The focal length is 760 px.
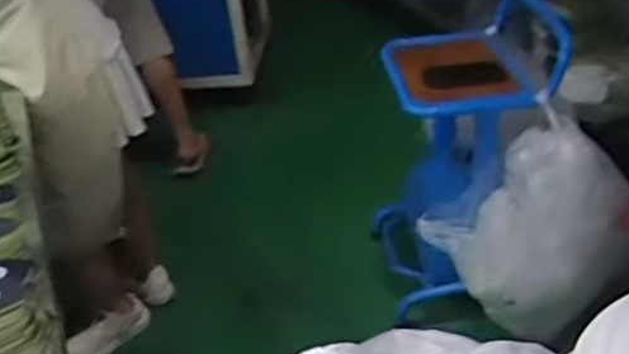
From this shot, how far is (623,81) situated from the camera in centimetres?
212.3

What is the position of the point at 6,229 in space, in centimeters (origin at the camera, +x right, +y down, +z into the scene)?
(-36.3, 6.1, 91.5)

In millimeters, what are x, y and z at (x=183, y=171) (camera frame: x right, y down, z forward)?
(-419, -16, 2451)

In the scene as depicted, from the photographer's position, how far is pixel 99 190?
1.593 meters

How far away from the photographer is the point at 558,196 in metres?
1.378

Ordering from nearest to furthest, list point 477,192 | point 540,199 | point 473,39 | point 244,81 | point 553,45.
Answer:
point 540,199 < point 477,192 < point 473,39 < point 553,45 < point 244,81

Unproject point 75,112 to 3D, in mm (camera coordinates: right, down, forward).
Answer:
(-459, -124, 1481)

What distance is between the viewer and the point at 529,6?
1946mm

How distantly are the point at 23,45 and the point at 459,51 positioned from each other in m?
1.033

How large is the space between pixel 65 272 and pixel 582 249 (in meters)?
1.041

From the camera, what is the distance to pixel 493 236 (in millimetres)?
1381

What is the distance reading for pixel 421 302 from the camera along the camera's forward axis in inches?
68.21

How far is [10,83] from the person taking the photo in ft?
4.812

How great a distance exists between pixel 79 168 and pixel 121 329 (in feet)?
1.462

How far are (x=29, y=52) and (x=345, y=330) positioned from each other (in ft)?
3.677

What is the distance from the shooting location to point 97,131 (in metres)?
1.547

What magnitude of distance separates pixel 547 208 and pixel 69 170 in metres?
0.920

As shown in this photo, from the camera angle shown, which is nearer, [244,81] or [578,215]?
[578,215]

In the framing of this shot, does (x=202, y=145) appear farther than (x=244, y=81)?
No

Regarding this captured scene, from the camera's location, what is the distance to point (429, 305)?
1739 millimetres

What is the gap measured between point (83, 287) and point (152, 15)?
1.028 m

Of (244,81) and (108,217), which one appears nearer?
(108,217)

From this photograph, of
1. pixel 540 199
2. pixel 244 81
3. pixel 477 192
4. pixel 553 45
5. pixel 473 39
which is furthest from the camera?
pixel 244 81
